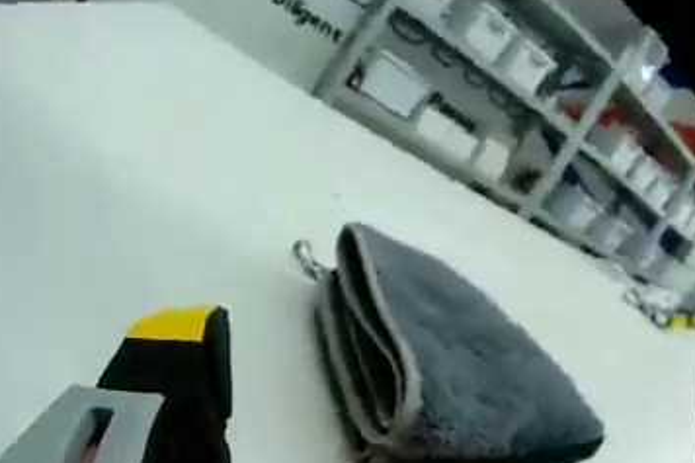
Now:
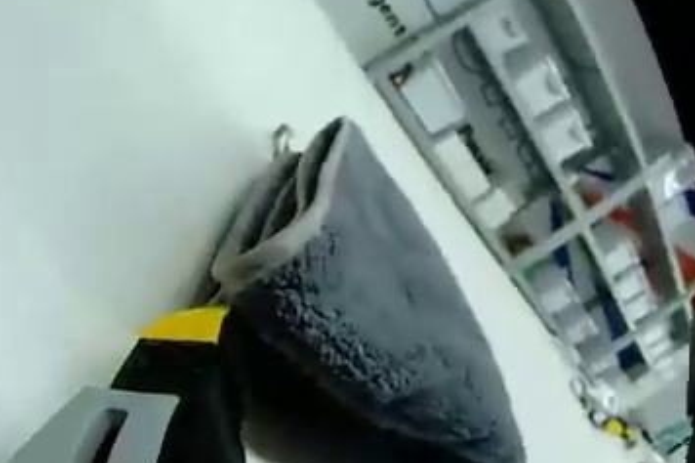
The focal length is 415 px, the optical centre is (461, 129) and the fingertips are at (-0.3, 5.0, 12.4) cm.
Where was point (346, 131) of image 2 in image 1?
[363, 241]
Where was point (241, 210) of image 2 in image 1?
[328, 349]
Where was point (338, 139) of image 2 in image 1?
[362, 255]
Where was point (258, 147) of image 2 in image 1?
[285, 266]
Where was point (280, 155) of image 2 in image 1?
[314, 273]
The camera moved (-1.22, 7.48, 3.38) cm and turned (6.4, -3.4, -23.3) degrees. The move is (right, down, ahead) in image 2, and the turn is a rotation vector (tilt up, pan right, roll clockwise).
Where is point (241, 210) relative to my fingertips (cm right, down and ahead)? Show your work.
Match in image 1: (328, 349)
Lens distortion: too large to triangulate
Depth ≈ 17.6 cm
Right of the camera ≈ -10.5 cm
Down from the camera ≈ 3.8 cm
Offset = (right, down, depth) − fingertips = (-10.5, 3.8, 17.6) − (-0.3, 5.0, 12.4) = (-10.2, -1.2, 5.2) cm
Is that point where the fingertips would close? no
